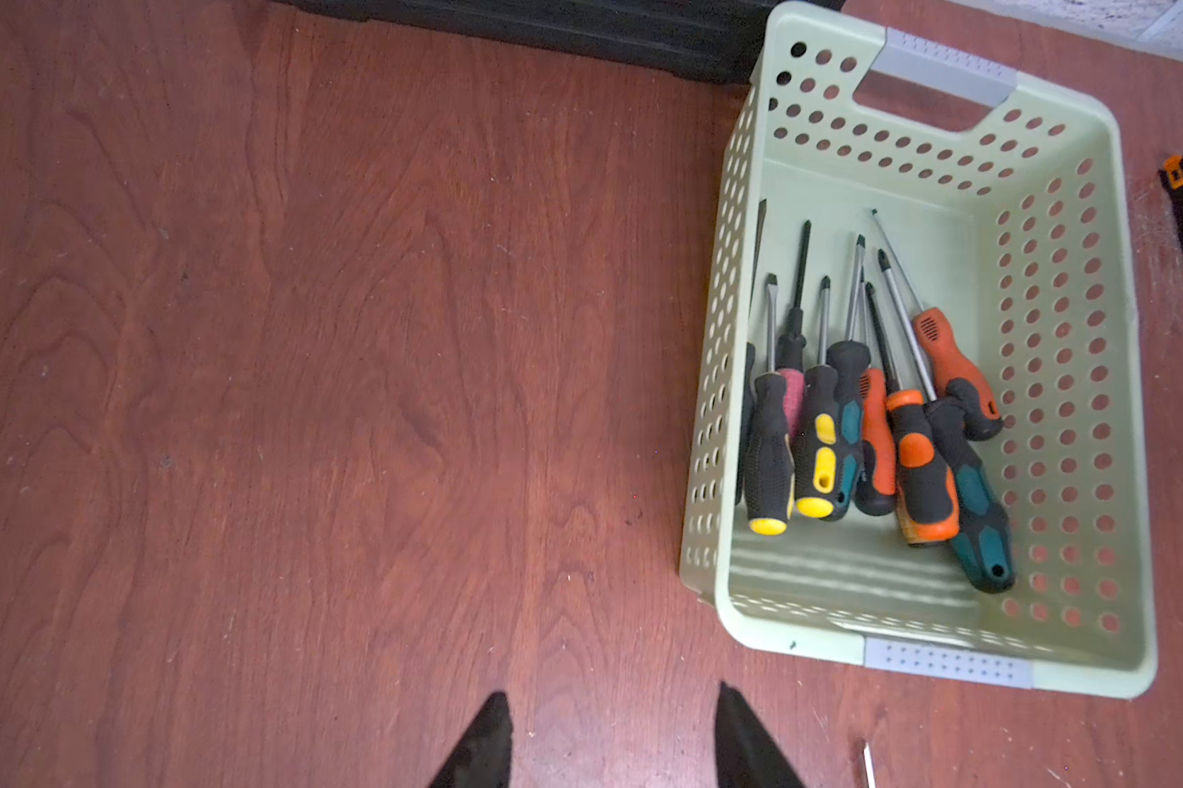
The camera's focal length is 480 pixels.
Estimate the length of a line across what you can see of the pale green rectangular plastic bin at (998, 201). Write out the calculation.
Physical size ≈ 29.7 cm
Edge pixels: (912, 671), (978, 58)
Size in pixels = sqrt((978 - 912)^2 + (671 - 58)^2) = 617 px
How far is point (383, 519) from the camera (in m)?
0.251
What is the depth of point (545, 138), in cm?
30.6
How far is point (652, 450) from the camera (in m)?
0.280
